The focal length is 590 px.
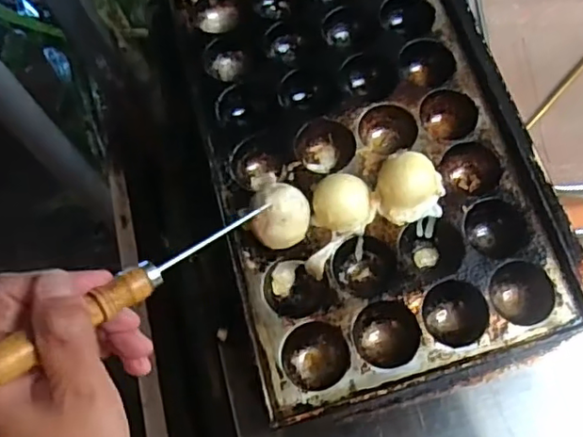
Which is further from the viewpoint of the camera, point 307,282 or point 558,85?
point 558,85

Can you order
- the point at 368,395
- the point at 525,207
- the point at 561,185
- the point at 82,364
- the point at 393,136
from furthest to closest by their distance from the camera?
the point at 561,185
the point at 393,136
the point at 525,207
the point at 368,395
the point at 82,364

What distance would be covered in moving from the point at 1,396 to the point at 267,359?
0.453 feet

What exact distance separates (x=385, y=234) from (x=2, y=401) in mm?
222

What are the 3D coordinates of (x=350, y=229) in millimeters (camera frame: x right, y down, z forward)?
(38, 7, 369)

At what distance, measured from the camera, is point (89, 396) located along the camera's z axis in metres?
0.27

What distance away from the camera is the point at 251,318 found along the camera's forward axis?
35.8cm

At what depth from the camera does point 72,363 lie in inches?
10.43

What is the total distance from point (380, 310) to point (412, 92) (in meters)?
0.15

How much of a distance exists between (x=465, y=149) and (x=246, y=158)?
0.15 meters

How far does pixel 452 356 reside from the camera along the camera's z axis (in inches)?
13.42

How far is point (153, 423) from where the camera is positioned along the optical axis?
523 millimetres

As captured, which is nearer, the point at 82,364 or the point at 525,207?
the point at 82,364

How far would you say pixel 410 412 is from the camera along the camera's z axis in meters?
0.34

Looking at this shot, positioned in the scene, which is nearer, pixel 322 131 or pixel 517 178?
pixel 517 178

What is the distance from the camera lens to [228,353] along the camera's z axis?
36.4 centimetres

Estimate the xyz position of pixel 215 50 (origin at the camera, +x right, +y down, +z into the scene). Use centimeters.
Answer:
(-5.6, -12.5, 44.8)

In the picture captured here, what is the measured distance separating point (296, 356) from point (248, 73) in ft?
0.70

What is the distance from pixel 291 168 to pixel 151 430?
0.28 m

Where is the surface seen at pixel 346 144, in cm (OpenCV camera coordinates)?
(3.9, -5.2, 41.6)

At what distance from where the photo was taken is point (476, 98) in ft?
1.32

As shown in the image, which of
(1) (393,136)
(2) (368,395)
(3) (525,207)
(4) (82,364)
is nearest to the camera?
(4) (82,364)

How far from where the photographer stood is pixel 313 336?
37.1 centimetres
